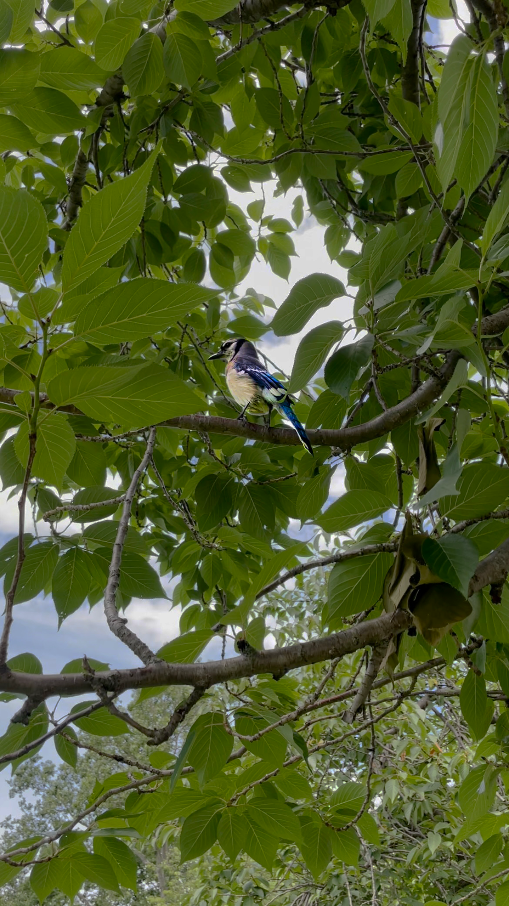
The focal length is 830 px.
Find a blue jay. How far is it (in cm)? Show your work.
Pixel: (256, 385)
Edges: (221, 343), (313, 454)
Size in pixels = sqrt((313 - 221)**2 + (454 - 343)**2) = 144 px
Physical size ~ 24.5 cm
Depth = focal length * physical size / size in pixels = 830 * 24.5 / 144 = 141.2 cm
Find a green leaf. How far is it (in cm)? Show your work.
Pixel: (125, 394)
Edges: (47, 387), (203, 403)
Size in pixels = sqrt((203 - 47)**2 + (403 - 387)**2) = 157 px
Physical size ~ 11.5 cm
Depth = focal length * physical size / size in pixels = 830 * 11.5 / 157 = 60.8 cm
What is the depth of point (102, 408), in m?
0.627
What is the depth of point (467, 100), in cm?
64.3
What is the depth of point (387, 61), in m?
1.353
